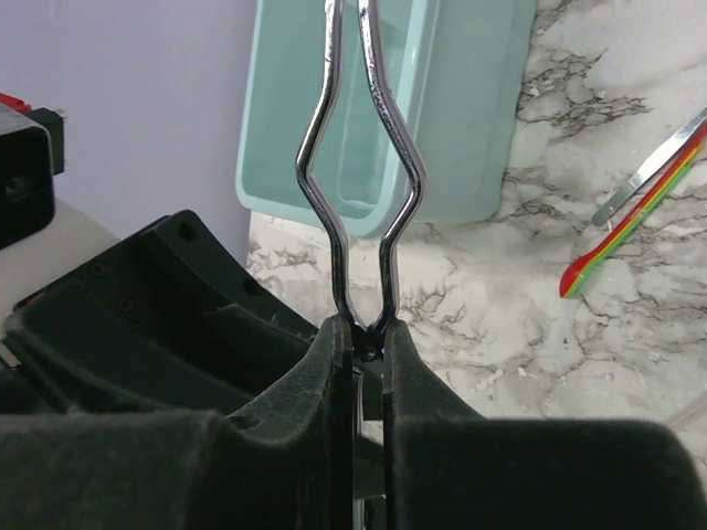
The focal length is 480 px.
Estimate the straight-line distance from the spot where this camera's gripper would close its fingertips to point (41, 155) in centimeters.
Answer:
12.0

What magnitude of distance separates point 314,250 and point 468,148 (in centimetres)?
30.2

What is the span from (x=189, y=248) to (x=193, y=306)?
2.1cm

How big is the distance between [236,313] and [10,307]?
71 mm

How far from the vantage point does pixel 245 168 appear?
1.436 feet

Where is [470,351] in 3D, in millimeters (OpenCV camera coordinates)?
(102, 76, 411)

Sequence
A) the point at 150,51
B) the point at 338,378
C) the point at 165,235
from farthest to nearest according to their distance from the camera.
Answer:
the point at 150,51, the point at 165,235, the point at 338,378

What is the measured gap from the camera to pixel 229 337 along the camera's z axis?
7.08 inches

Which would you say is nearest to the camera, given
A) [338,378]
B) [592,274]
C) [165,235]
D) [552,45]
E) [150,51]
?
[338,378]

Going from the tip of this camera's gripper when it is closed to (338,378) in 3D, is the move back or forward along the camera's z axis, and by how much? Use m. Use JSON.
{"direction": "back", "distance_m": 0.053}

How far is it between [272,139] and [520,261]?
0.809 feet

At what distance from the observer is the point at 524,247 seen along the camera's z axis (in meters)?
0.37

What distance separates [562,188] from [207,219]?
550 mm

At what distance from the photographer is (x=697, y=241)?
0.28 m

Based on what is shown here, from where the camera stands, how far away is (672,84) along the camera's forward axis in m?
0.29

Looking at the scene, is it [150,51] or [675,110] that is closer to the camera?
[675,110]

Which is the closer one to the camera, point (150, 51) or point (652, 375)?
point (652, 375)

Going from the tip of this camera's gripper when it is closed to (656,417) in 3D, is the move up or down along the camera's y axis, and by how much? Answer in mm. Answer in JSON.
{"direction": "down", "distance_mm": 79}

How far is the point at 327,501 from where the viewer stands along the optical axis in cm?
6.2

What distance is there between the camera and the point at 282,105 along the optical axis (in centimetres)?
44.4

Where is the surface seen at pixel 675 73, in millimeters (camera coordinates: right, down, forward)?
(206, -123, 290)

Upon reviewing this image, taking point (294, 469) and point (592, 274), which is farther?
point (592, 274)

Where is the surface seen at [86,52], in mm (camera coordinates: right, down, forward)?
(-336, -269, 628)

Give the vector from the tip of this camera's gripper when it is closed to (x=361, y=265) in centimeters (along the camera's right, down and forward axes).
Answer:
(0.4, -1.9, 38.0)

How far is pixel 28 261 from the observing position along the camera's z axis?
16.9 cm

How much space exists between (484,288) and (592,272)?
0.10 m

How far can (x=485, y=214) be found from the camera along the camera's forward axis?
37.9 centimetres
